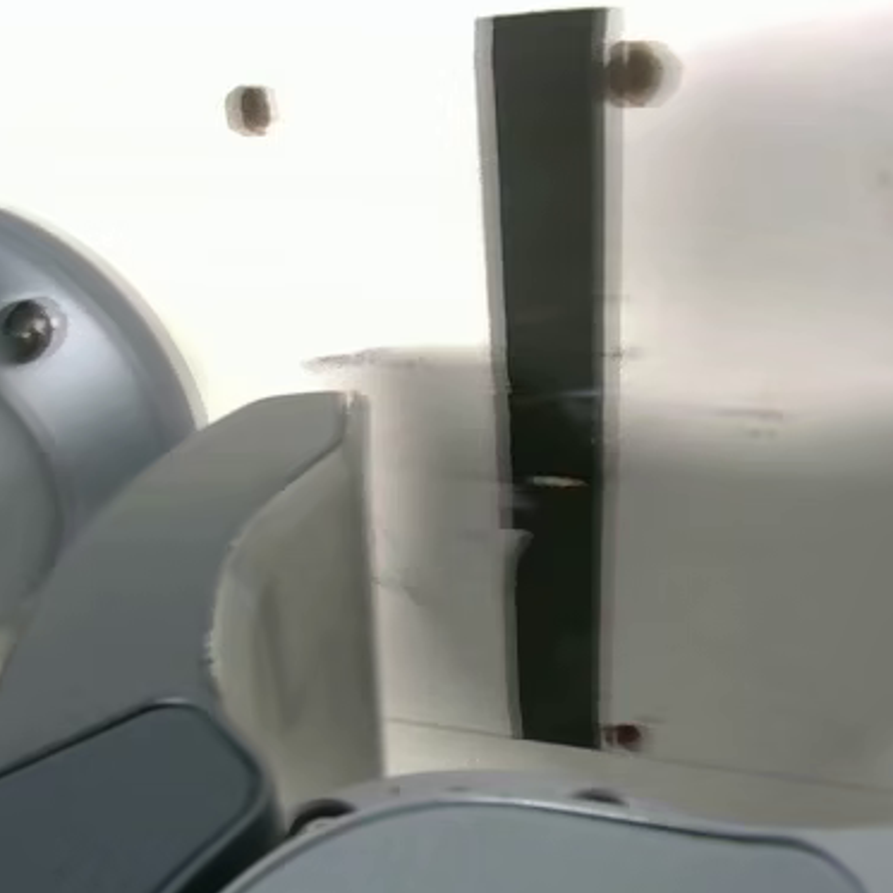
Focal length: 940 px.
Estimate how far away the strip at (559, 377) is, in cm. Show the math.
Real span ≈ 2.0 cm
Opposite edges: (494, 377), (604, 377)
Apparent span = 604 - 494 = 110 px
Depth = focal length × real span / apparent span = 940 × 2.0 / 110 = 17.1 cm
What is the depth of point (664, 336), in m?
0.161
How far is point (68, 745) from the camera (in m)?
0.072
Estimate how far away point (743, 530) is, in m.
0.174
